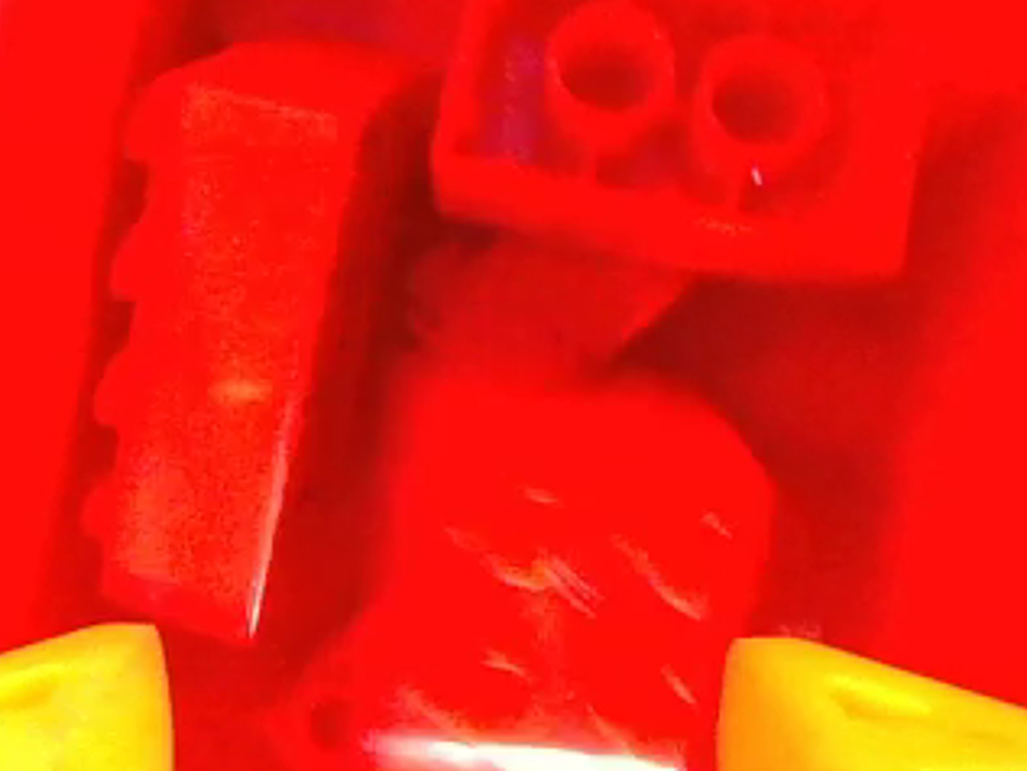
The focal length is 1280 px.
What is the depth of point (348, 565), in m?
0.149
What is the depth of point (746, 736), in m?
0.087
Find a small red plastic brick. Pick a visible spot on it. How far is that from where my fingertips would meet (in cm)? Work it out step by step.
Where the fingertips would meet: at (448, 700), depth ≈ 9.3 cm
Small red plastic brick: at (280, 147), depth ≈ 12.9 cm
Ahead = object depth - fingertip depth = 12.9 - 9.3 = 3.6 cm
Right of the fingertips ≈ -1.7 cm
Down from the fingertips ≈ -4.2 cm
Distance = √(ahead² + right² + down²) = √(3.6² + (-1.7)² + (-4.2)²) = 5.8 cm
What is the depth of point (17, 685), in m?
0.081
